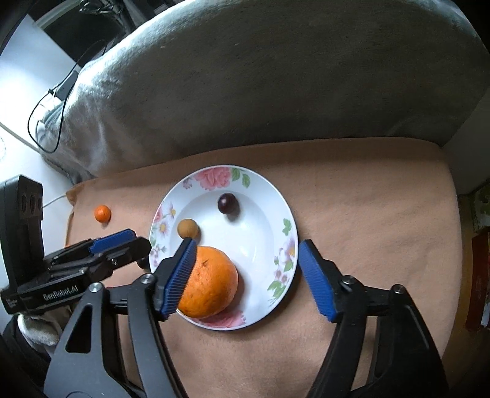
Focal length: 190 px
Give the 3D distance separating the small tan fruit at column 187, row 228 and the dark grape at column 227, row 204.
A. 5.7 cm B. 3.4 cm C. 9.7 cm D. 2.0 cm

A

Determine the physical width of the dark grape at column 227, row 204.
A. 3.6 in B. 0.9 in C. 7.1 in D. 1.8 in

B

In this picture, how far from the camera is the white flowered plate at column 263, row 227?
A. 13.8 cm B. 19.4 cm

B

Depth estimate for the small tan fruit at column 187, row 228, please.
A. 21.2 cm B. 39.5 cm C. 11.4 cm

A

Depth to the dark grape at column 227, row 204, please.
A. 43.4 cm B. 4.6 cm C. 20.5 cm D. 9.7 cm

C

